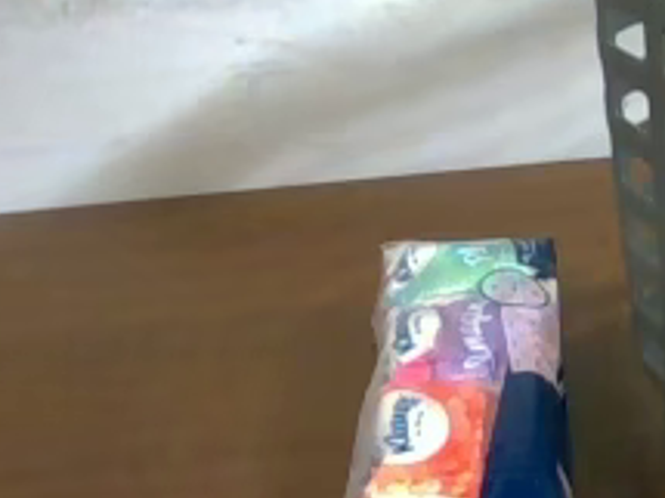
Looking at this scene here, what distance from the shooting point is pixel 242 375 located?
0.46 metres

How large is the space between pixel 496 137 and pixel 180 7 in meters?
0.20

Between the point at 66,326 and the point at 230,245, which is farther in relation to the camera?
the point at 230,245

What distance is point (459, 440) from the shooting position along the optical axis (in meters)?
0.30

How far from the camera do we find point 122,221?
0.63 metres

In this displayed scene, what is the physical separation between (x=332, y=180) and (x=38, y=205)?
0.592 feet

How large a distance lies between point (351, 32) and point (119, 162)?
163 mm

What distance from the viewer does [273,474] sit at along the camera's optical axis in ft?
1.30

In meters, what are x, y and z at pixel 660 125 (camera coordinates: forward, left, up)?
(0.281, -0.095, 0.036)

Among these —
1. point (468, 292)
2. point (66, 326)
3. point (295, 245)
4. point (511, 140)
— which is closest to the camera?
point (468, 292)

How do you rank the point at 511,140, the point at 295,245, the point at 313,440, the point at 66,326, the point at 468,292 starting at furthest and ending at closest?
the point at 511,140
the point at 295,245
the point at 66,326
the point at 313,440
the point at 468,292

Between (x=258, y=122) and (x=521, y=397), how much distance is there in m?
0.35

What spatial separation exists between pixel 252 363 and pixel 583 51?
0.914 feet

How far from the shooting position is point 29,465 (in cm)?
42.7

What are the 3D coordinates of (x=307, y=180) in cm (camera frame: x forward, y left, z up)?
(64.0, 1.3, 4.2)

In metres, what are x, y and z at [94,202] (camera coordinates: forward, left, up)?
(0.654, 0.143, 0.028)

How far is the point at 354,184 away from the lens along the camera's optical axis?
25.00 inches

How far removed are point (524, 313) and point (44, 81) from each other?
368 mm

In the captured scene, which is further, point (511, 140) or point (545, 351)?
point (511, 140)

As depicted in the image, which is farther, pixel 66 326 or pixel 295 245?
pixel 295 245

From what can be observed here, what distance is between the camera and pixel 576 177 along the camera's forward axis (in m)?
0.60

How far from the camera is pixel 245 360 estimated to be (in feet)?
1.55

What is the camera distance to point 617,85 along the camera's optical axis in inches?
11.78
